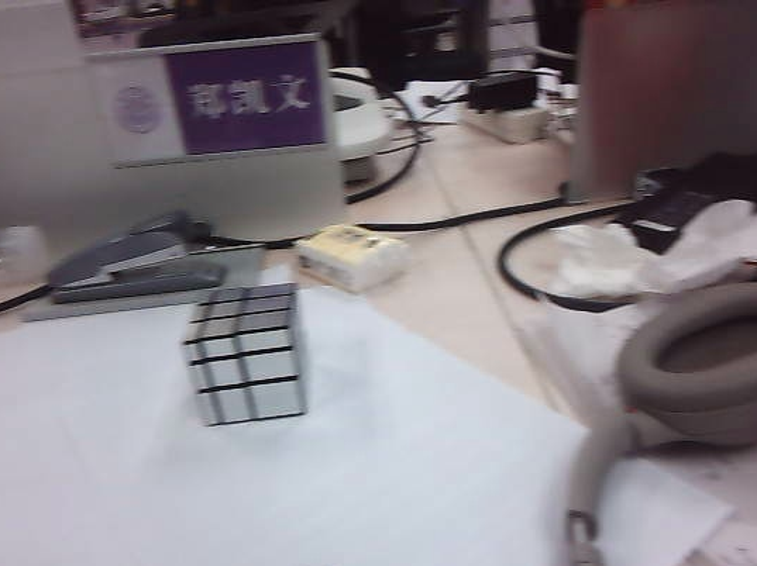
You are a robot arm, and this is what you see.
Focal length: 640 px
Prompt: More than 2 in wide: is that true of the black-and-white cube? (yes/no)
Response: yes

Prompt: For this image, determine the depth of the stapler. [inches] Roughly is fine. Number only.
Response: 20

